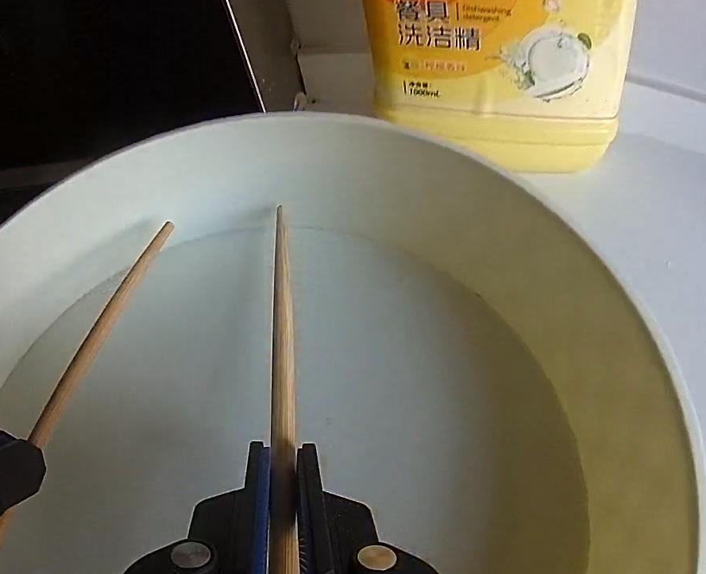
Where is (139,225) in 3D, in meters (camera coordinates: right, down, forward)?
(-0.099, -0.031, 0.214)

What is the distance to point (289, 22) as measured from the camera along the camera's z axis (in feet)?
0.978

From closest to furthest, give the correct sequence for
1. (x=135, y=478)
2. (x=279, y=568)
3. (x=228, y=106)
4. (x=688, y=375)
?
(x=279, y=568) → (x=135, y=478) → (x=688, y=375) → (x=228, y=106)

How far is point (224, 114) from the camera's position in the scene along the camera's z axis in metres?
0.280

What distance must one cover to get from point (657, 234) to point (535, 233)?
0.457 ft

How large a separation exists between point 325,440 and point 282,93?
0.229 m

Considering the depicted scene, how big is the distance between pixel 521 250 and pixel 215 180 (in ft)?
0.429

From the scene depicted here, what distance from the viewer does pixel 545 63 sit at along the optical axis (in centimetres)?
20.5

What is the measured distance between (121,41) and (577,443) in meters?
0.305

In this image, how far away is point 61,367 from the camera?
194mm

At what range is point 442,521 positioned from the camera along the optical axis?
144 millimetres

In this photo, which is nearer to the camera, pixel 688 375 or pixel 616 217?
pixel 688 375

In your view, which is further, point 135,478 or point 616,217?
point 616,217

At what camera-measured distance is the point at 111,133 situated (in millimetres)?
305

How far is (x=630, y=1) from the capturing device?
0.570ft

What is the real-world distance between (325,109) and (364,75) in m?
0.038

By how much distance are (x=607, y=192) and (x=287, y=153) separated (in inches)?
7.29

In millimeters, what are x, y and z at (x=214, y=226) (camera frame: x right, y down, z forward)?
(-65, -29, 224)

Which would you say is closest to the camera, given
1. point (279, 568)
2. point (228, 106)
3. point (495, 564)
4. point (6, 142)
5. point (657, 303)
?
point (279, 568)

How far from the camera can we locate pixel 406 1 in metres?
0.195

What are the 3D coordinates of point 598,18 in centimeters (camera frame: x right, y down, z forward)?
(11.7, -12.6, 18.1)

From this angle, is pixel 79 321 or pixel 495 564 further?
pixel 79 321

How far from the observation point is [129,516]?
150 millimetres
